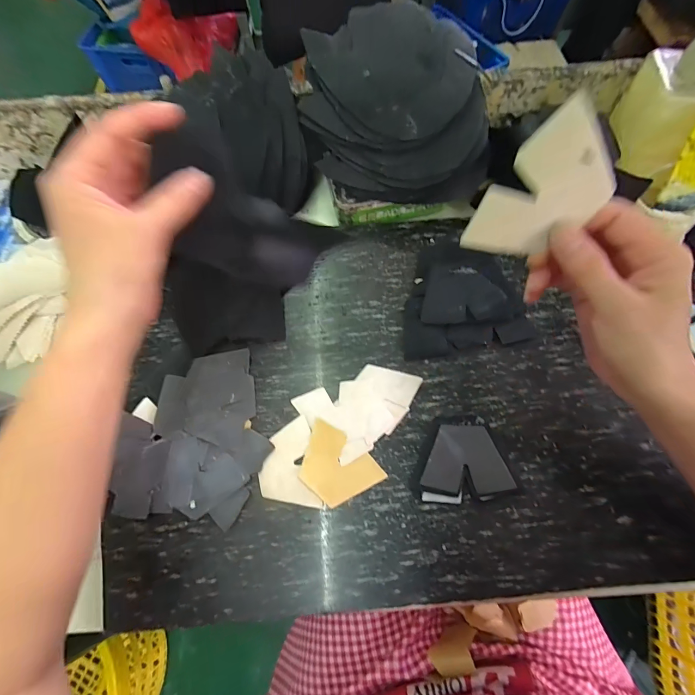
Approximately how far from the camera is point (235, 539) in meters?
0.29

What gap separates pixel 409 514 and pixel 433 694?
0.19m

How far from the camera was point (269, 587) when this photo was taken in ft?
0.92

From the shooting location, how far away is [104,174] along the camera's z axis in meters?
0.20

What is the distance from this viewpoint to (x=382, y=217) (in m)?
0.43

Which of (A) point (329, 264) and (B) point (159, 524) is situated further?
(A) point (329, 264)

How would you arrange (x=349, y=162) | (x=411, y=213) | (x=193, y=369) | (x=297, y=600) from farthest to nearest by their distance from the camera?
1. (x=411, y=213)
2. (x=349, y=162)
3. (x=193, y=369)
4. (x=297, y=600)

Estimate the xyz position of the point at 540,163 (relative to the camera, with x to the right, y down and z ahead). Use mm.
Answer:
(102, -97, 176)

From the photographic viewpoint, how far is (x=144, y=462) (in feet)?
1.01

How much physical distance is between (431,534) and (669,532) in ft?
0.67

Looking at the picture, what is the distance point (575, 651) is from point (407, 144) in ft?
1.87

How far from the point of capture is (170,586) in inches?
11.09

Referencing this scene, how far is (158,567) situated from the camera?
28.8 centimetres

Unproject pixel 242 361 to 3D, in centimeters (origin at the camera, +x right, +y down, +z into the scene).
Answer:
(-11.0, 1.5, 35.0)

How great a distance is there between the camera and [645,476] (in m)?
0.30

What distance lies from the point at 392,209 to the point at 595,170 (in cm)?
27.7

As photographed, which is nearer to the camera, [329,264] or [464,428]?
[464,428]

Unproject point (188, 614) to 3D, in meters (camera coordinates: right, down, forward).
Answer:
(-0.130, 0.219, 0.274)

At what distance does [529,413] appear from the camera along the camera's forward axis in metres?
0.33

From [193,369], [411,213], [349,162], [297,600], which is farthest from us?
[411,213]

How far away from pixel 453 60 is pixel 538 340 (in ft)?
1.02

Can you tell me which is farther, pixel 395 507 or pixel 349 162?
pixel 349 162

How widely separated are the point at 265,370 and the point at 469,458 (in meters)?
0.22
